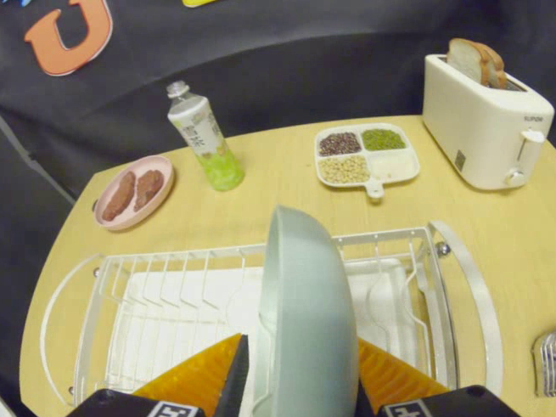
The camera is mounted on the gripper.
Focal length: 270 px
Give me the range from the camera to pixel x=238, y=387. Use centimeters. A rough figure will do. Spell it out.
nine centimetres
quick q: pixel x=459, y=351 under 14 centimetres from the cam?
no
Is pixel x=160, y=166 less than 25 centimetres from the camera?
no
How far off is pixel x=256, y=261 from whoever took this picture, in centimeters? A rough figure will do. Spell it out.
thirty-three centimetres
